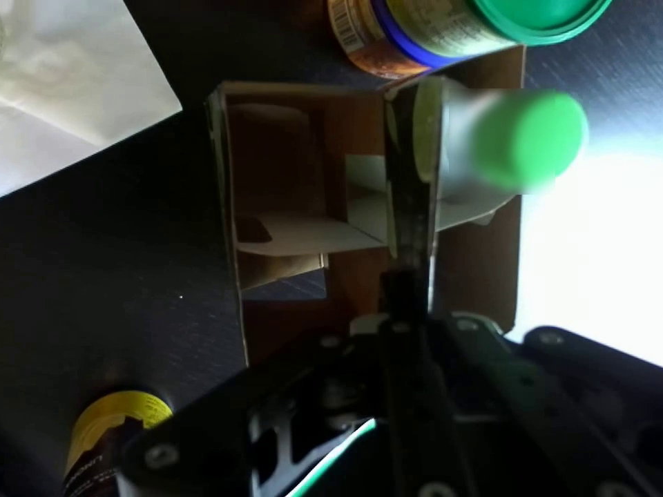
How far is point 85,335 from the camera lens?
0.281 metres

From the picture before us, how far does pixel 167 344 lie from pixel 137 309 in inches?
1.11

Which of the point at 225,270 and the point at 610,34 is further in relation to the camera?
the point at 610,34

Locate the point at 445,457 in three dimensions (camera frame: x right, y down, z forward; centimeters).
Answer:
(1.7, 3.2, 7.6)

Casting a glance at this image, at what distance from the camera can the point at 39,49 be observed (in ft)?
0.792

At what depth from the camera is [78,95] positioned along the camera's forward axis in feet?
0.819

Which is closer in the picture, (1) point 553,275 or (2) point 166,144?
(2) point 166,144

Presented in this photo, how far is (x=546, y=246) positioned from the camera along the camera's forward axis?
40.3 cm

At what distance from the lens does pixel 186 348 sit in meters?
0.305

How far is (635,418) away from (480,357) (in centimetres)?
3.2

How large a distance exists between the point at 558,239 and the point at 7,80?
1.248 feet

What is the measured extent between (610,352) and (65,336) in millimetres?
266

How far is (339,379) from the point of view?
4.65 inches

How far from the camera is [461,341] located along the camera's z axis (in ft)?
0.406

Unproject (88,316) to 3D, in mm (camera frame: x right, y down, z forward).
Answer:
(-137, 38, 280)

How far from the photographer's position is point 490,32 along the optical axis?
20.7 centimetres

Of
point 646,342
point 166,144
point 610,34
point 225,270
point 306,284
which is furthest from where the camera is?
point 646,342

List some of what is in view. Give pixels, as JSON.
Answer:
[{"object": "boxed bottle", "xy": [530, 141]}]
